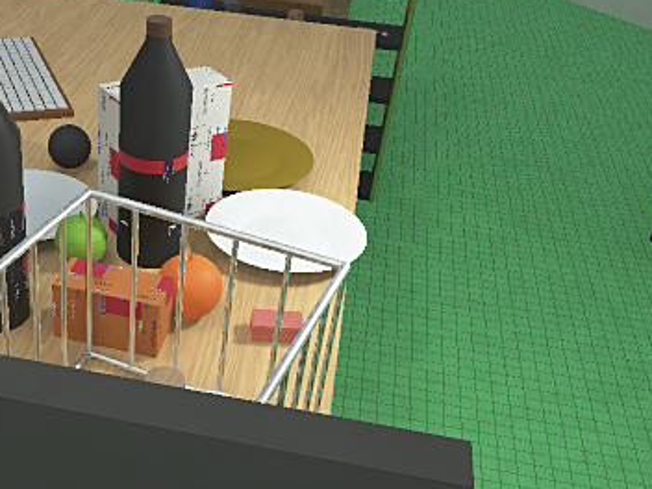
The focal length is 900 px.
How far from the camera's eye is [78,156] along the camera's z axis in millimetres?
1343

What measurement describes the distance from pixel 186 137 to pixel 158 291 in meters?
0.211

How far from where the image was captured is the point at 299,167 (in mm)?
1453

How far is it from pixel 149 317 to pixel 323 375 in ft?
0.713

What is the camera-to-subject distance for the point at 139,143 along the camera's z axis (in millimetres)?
1082

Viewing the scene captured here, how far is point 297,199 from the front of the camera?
1.351 metres

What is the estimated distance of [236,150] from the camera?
1.493 meters

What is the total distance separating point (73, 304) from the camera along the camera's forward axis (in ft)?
3.258

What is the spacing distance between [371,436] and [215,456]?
48mm

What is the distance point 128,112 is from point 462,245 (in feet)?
5.426

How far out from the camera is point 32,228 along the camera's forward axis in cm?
120.6

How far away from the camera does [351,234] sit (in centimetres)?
128.9

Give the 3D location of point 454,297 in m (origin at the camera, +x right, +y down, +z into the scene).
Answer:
(0.319, 0.136, 2.372)

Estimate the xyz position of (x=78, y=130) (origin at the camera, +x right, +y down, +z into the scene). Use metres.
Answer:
(-0.371, -0.175, 1.348)
